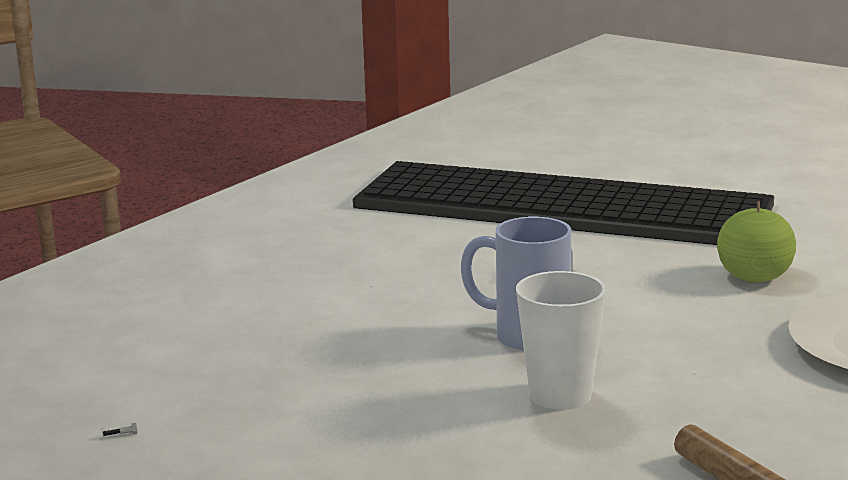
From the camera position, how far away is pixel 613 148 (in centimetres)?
189.7

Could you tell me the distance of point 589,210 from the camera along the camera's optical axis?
1.651m

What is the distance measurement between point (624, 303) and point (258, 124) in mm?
3110

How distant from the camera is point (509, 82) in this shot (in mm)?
2182

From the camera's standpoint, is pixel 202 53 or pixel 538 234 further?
pixel 202 53

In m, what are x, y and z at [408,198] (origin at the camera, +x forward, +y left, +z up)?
(1.708, 0.017, 0.045)

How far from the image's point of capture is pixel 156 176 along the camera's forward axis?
4078 mm

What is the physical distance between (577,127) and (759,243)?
547 millimetres

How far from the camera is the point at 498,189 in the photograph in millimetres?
1720

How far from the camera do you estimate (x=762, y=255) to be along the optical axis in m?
1.466

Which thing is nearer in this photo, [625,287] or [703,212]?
[625,287]

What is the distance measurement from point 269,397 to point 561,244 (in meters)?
0.279

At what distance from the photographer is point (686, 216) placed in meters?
1.627

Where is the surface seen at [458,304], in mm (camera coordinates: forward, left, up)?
(1475, -32, -60)

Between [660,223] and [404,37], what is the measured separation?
1.813 meters

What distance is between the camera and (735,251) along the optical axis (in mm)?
1475

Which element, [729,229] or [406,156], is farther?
[406,156]
